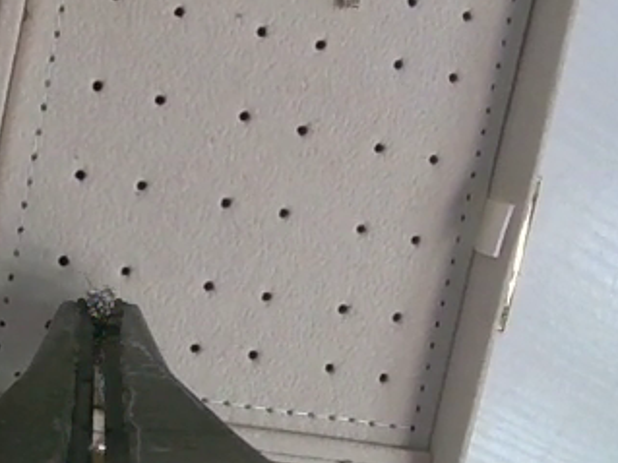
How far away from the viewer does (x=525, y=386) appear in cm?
28.6

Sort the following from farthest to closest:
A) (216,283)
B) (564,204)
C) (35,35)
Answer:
1. (564,204)
2. (216,283)
3. (35,35)

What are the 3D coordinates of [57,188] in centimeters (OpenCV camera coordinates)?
(-4.5, -0.8, 14.4)

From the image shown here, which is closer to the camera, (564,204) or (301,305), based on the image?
(301,305)

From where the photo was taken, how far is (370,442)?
0.18 meters

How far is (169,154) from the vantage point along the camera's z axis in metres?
0.15

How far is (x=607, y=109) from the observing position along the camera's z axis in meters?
0.28

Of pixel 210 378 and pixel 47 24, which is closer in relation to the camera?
pixel 47 24

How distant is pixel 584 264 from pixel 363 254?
0.14 metres

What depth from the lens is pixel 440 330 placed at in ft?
0.59

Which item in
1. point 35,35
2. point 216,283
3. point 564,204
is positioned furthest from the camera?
point 564,204

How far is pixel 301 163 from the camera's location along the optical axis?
0.16 metres

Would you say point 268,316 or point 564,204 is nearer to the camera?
point 268,316

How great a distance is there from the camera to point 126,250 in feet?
0.50

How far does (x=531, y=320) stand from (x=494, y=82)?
0.12 m

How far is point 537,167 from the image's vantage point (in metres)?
0.17

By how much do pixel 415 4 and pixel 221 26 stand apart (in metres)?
0.04

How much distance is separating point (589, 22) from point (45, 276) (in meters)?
0.20

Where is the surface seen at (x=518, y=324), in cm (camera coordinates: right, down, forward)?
(6.2, 2.9, 28.1)

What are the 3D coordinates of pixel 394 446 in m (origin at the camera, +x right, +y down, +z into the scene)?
(0.016, 0.042, 0.173)

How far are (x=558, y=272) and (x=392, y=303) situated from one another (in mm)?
126

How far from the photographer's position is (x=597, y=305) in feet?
0.96
